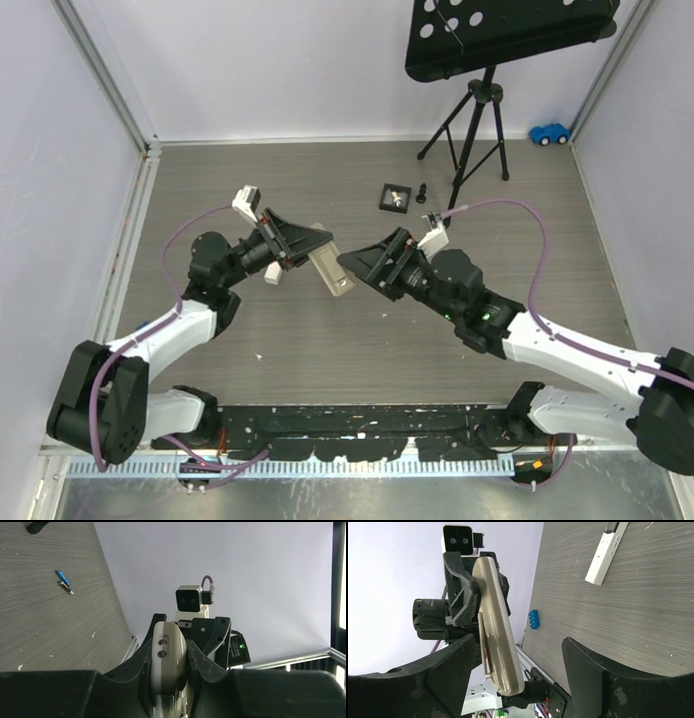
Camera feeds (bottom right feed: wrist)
Would you say the remote at (497, 628) is left or right of the gripper? Use a full sentence.
=> Relative to the end effector, the remote at (497, 628) falls on the left.
Along the approach direction, how far must the gripper still advance to reach the remote at (497, 628) in mm? Use a full sentence.
=> Along the tool axis, the remote at (497, 628) sits beyond the tool tip by 9 mm.
